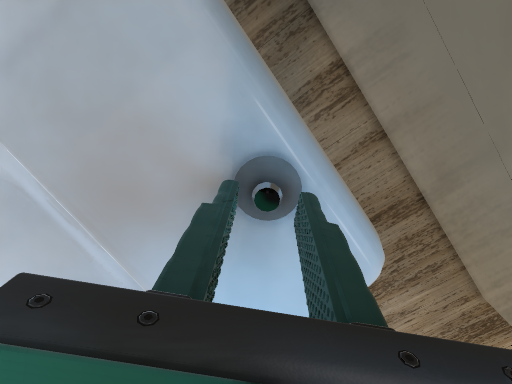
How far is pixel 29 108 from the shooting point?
0.740 feet

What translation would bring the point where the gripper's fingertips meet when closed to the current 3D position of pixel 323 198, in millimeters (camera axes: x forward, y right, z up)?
(32, 45, 2)

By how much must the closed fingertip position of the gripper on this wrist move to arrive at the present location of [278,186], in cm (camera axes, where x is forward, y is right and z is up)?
(2.2, 0.9, 1.1)

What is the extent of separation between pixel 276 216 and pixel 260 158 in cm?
4.7

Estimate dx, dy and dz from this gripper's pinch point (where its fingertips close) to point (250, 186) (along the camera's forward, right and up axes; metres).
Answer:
(0.024, -0.012, 0.011)

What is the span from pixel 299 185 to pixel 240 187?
44 millimetres

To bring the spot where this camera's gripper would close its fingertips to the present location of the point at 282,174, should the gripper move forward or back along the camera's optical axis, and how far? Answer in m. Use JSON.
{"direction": "forward", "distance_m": 0.020}

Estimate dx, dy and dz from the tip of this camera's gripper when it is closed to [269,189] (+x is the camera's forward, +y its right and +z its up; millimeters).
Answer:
(4, 2, 9)

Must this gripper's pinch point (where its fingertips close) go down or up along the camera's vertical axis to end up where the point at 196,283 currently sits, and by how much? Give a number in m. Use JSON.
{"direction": "down", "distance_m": 0.022}

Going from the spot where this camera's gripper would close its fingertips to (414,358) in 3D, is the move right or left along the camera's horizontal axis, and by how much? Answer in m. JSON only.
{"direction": "right", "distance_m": 0.028}

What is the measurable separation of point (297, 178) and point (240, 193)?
44mm

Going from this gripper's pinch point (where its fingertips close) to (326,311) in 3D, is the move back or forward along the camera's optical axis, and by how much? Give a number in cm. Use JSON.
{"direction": "back", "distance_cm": 10.5}

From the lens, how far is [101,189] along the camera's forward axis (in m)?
0.245

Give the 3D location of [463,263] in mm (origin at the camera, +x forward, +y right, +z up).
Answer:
(1221, 814, -280)

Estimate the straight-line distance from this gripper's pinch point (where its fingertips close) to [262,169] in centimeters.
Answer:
3.1

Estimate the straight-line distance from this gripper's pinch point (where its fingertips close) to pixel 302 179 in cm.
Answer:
4.2

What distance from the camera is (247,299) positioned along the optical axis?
274mm

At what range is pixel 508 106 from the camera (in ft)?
1.298

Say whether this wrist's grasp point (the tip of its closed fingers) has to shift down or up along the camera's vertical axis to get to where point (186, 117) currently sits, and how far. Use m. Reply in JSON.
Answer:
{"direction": "up", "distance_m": 0.061}

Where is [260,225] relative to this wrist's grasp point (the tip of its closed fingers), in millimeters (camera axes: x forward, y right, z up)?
(42, -4, -20)
